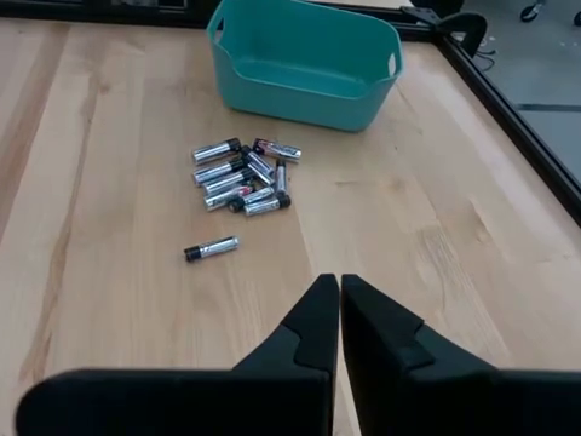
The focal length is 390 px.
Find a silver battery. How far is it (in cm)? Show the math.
Location: (271, 149)
Edges: (253, 144), (300, 156)
Size in the image = √((300 - 253)² + (156 - 144)²) = 49 px
Physical size ≈ 4.9 cm
Depth = focal length · physical size / size in the image = 390 · 4.9 / 49 = 39.0 cm
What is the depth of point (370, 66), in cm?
50.1
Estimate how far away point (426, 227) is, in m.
0.376
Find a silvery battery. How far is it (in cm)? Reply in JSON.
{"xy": [218, 200], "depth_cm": 34.5}
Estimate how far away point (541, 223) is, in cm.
40.7
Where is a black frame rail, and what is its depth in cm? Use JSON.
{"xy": [423, 26], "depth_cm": 63.6}
